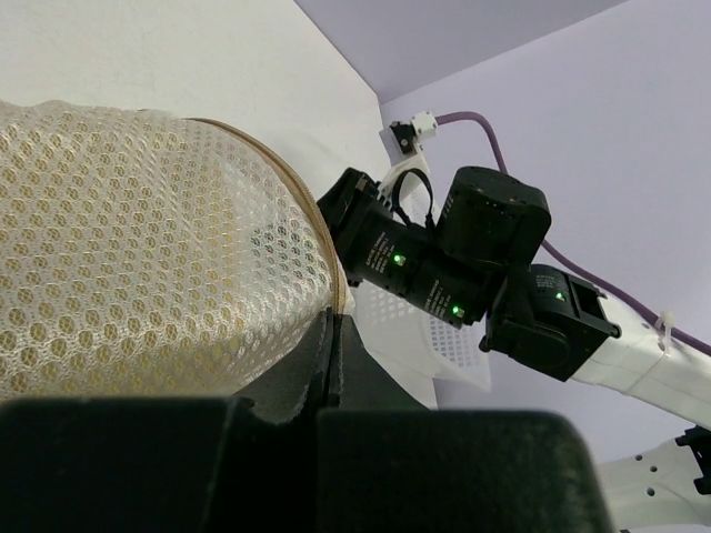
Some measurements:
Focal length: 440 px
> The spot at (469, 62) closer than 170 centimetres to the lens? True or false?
true
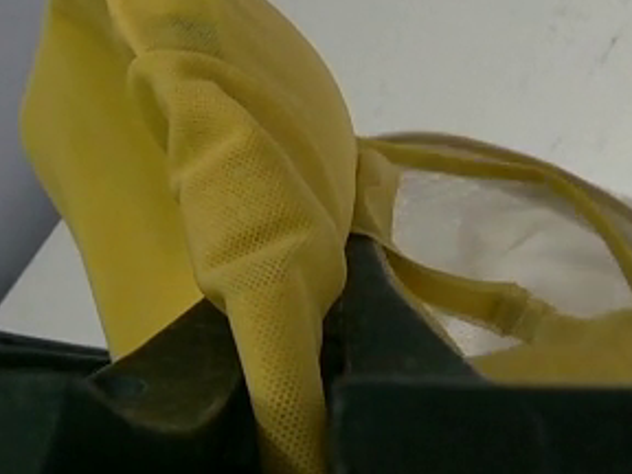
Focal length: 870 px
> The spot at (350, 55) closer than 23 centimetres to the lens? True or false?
false
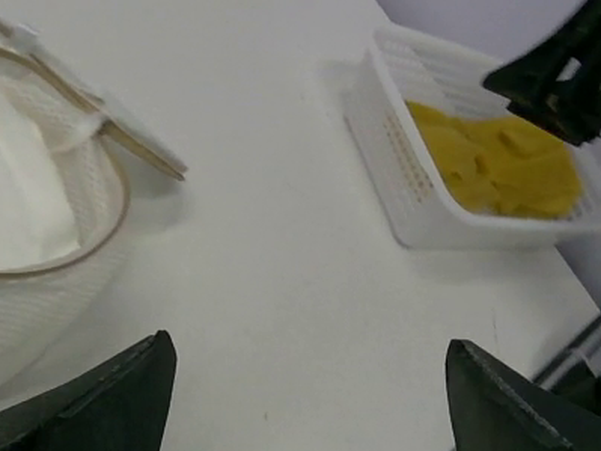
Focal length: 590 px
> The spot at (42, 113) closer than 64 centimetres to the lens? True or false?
true
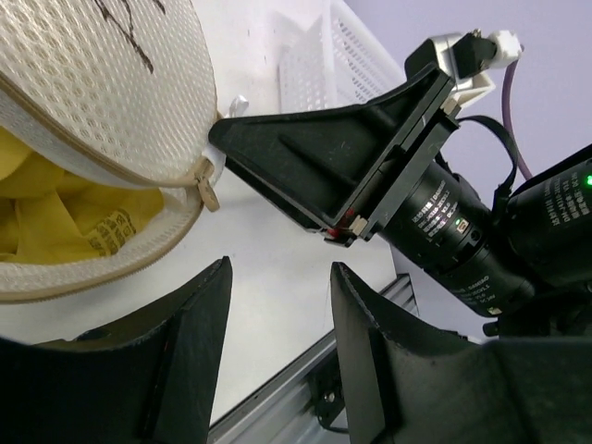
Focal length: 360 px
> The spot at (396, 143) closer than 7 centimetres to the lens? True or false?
false
